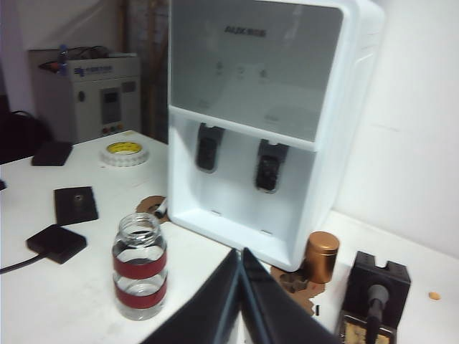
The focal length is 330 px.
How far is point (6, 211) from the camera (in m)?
0.583
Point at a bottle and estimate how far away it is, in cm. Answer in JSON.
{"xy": [139, 246], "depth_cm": 36.9}
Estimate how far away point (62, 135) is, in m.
1.932
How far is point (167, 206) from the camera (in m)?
0.577
